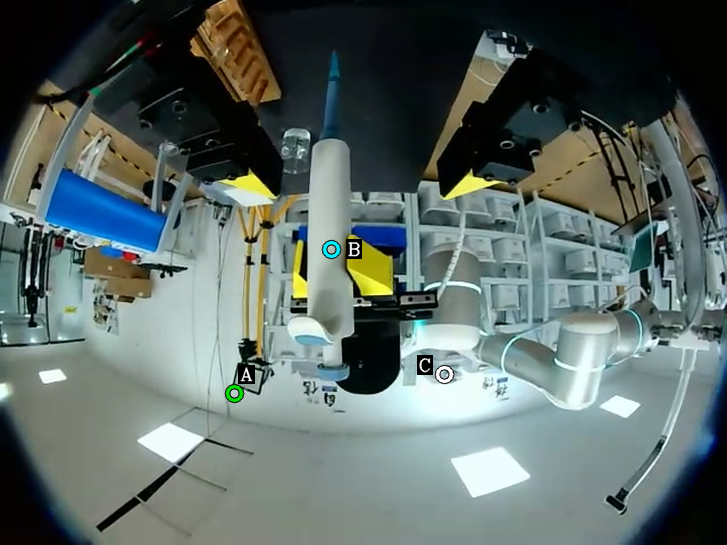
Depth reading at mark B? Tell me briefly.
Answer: Close to 0.4 feet.
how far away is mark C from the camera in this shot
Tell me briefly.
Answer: About 5.9 feet from the camera.
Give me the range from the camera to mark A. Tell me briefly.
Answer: Somewhere near 7.7 feet.
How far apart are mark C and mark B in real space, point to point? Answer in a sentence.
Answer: It's about 6.5 feet.
